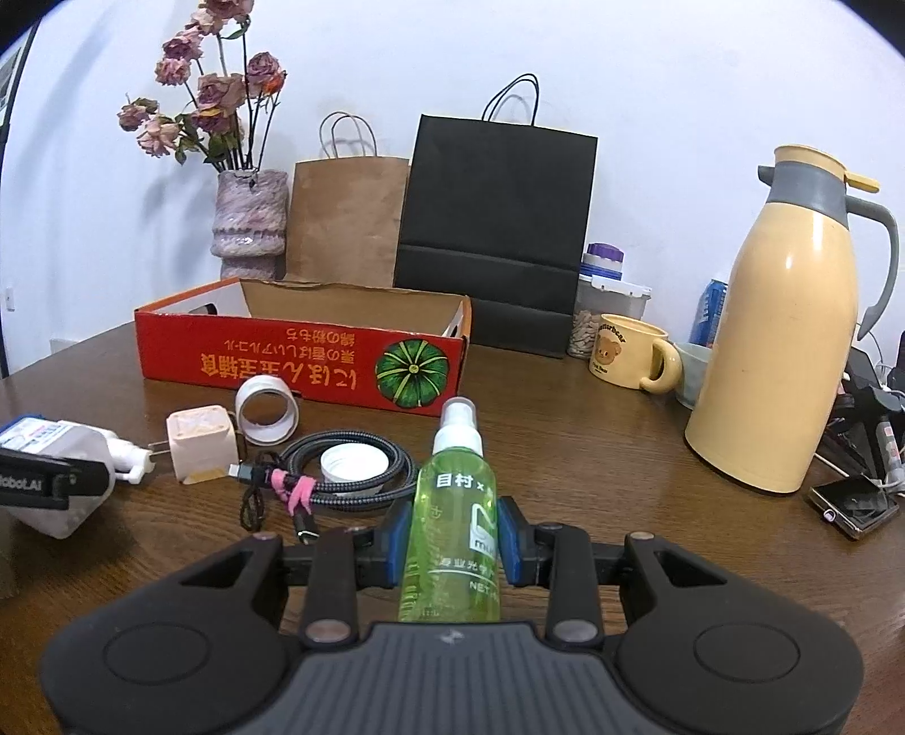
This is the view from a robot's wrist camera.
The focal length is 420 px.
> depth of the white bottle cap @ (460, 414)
Somewhere near 169mm.
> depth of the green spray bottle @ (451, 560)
Somewhere near 114mm.
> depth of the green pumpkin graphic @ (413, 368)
Somewhere near 327mm.
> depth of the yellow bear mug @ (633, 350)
Somewhere near 474mm.
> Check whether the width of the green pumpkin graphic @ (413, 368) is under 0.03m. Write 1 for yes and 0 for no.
0
